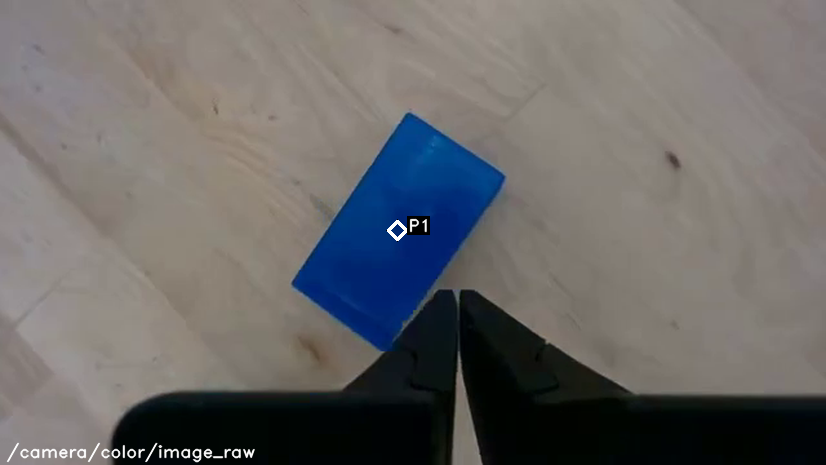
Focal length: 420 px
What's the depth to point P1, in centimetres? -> Approximately 11.8 centimetres
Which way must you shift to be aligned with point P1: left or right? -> Left
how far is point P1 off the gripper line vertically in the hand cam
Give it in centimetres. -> Up 1.6 centimetres
